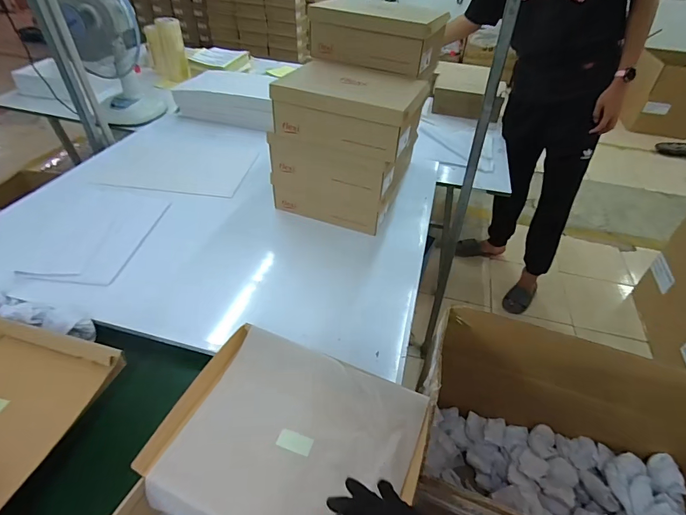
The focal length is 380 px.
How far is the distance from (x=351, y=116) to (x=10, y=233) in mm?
945

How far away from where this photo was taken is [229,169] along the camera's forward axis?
204.1cm

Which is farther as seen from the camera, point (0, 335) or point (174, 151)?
point (174, 151)

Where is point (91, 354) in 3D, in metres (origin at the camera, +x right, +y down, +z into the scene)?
(-0.458, 0.176, 0.718)

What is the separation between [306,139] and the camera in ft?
3.29

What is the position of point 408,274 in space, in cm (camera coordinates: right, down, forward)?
(17.8, 4.4, 101.6)

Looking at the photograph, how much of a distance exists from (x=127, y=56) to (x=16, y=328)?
54.67 inches

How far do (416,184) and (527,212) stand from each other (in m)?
0.95

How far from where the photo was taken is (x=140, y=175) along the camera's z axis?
5.894ft

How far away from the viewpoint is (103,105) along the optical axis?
1736mm

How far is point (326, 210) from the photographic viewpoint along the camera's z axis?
3.554ft

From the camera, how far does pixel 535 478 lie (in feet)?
2.95

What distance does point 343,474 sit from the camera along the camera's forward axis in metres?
0.55

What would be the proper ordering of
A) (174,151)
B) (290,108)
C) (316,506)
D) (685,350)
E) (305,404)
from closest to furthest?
(316,506), (305,404), (290,108), (685,350), (174,151)

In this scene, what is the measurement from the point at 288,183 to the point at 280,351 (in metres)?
0.59

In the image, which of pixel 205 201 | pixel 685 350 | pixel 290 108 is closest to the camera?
pixel 290 108

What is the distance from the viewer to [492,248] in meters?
2.25

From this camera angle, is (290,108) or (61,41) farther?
(61,41)

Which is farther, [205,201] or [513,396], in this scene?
[205,201]

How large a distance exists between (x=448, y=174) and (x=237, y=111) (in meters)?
1.09

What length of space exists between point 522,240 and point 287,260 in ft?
5.05

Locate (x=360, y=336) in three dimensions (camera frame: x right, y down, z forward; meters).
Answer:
(0.042, 0.179, 0.872)

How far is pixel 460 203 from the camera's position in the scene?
118.7 cm
